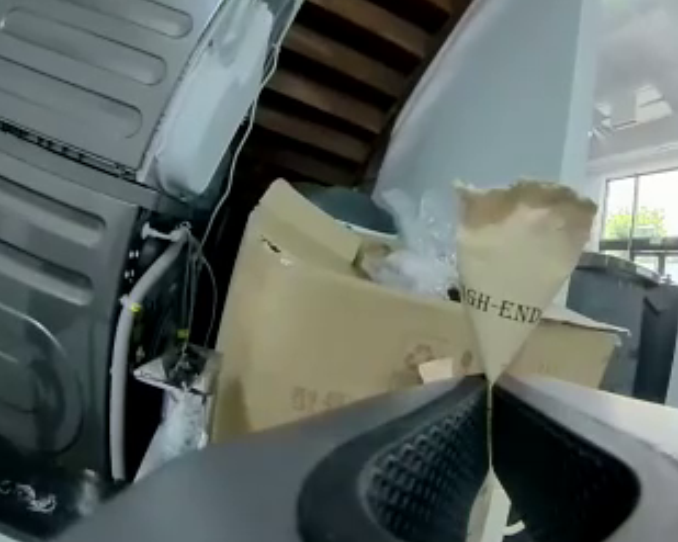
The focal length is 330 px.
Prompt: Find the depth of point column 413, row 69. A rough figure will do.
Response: 5 feet

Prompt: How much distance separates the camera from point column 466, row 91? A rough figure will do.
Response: 4 feet

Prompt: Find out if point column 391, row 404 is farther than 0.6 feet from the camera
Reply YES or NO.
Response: NO

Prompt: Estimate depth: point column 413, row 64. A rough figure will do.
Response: 5 feet

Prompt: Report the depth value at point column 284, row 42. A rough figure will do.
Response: 5 feet

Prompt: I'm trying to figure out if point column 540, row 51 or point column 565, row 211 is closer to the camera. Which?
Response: Point column 565, row 211

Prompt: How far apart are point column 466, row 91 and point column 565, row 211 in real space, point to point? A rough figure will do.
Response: 5 feet

